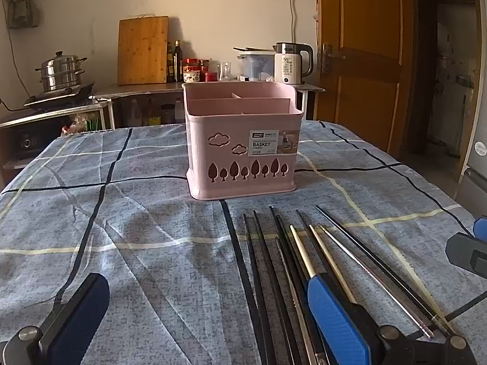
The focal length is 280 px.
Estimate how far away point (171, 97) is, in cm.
158.1
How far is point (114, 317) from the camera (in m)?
0.195
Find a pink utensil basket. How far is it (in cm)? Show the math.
Location: (242, 142)
Edges: (187, 141), (299, 137)
Span in the image = sqrt((299 - 187)^2 + (141 - 137)^2) = 112 px
True span ≈ 14.4 cm
Depth = focal length * true span / span in the image = 280 * 14.4 / 112 = 36.0 cm
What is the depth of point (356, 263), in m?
0.241
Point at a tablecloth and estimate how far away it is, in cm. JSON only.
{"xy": [123, 245], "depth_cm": 27.3}
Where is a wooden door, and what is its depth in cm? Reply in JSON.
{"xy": [358, 53], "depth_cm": 129.4}
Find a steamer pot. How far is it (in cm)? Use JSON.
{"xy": [61, 71], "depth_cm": 121.3}
